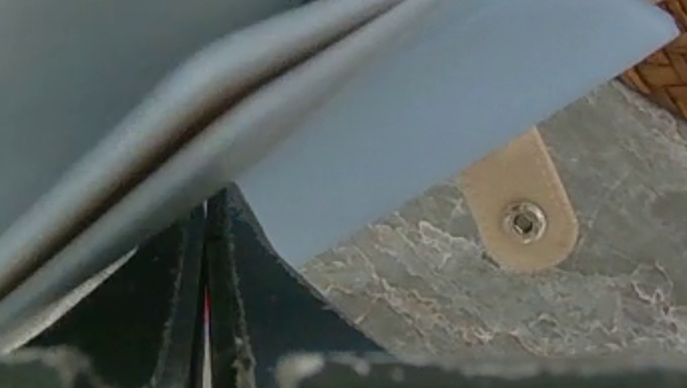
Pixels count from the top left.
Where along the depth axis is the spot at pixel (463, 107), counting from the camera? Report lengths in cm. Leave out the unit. 12.7
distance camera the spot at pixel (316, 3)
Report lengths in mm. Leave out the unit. 86
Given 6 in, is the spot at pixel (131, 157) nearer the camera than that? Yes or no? yes
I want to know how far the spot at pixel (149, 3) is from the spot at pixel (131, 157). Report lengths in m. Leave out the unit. 0.020
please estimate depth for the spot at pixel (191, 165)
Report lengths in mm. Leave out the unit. 95
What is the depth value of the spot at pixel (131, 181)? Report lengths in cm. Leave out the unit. 9.3
